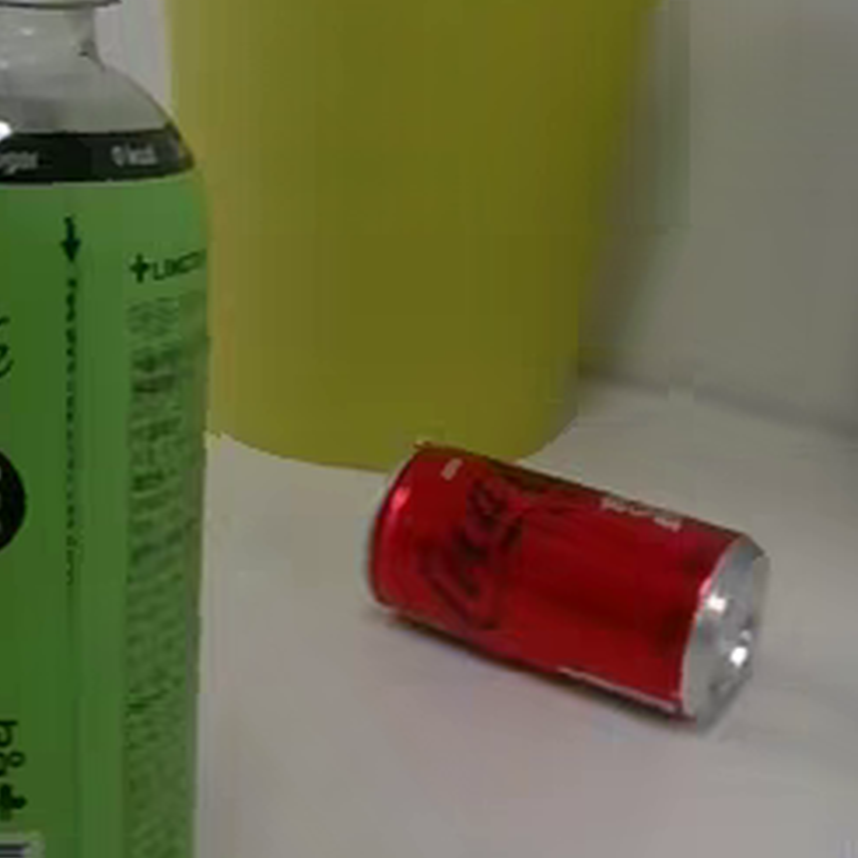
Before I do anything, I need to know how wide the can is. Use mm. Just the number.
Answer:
52
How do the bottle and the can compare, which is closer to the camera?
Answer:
bottle
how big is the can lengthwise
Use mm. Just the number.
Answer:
113
